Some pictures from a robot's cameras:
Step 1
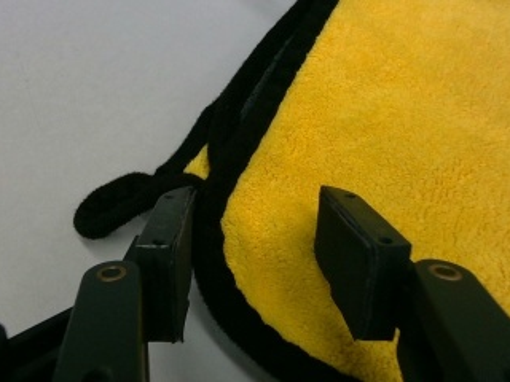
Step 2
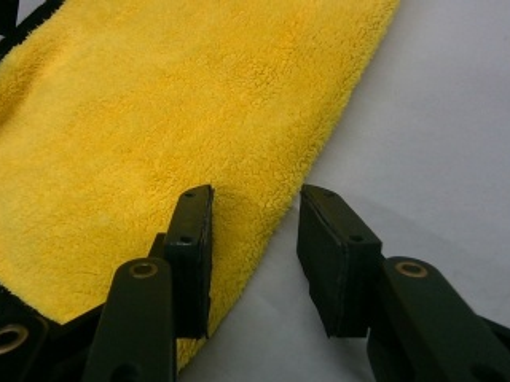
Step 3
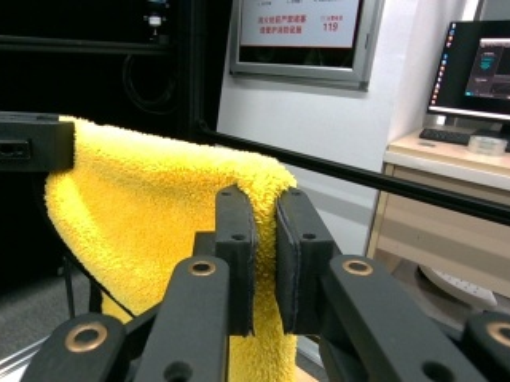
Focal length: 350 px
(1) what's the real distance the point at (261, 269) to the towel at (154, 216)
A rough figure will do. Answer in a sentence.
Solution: The direct distance between the point at (261, 269) and the towel at (154, 216) works out to 7 cm.
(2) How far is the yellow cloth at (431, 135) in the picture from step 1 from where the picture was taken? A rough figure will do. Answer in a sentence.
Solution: Looking through the camera, the yellow cloth at (431, 135) in the picture from step 1 is about 13 cm away.
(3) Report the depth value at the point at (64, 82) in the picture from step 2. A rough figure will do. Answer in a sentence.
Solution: Seen from the camera, the point at (64, 82) in the picture from step 2 lies at a depth of 14 cm.
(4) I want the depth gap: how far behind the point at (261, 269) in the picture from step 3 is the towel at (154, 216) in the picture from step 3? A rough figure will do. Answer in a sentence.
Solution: Compared with the point at (261, 269) in the picture from step 3, the towel at (154, 216) in the picture from step 3 is farther from the lens by 5 cm.
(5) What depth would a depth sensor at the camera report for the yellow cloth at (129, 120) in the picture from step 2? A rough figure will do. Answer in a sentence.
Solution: The estimated depth of the yellow cloth at (129, 120) in the picture from step 2 from the camera is 12 cm.
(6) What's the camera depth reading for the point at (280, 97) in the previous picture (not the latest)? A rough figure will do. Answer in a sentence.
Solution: The point at (280, 97) in the previous picture (not the latest) has a depth from the camera of 11 cm.
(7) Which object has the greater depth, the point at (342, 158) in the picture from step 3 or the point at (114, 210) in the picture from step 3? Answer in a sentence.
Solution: Of the point at (342, 158) in the picture from step 3 and the point at (114, 210) in the picture from step 3, the one farther from the camera is the point at (342, 158) in the picture from step 3.
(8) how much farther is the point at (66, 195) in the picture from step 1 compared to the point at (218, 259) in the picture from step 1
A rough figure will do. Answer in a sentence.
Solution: The point at (66, 195) in the picture from step 1 sits deeper in the scene than the point at (218, 259) in the picture from step 1, by 3 cm.
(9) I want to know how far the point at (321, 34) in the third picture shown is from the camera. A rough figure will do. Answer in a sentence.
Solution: The point at (321, 34) in the third picture shown has a depth from the camera of 127 cm.
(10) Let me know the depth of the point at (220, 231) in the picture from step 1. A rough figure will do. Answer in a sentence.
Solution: The camera is separated from the point at (220, 231) in the picture from step 1 by 10 cm.
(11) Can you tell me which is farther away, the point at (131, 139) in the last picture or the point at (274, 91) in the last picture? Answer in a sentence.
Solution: Comparing how far the point at (131, 139) in the last picture and the point at (274, 91) in the last picture are from the camera, the farther is the point at (274, 91) in the last picture.
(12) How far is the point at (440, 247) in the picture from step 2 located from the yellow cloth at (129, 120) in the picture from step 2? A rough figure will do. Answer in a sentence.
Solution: A straight line from the point at (440, 247) in the picture from step 2 to the yellow cloth at (129, 120) in the picture from step 2 would be 11 cm long.
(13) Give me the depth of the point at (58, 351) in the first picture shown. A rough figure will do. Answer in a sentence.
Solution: From the lens, the point at (58, 351) in the first picture shown is about 6 cm away.
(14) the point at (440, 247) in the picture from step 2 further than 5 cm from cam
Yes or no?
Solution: Yes.
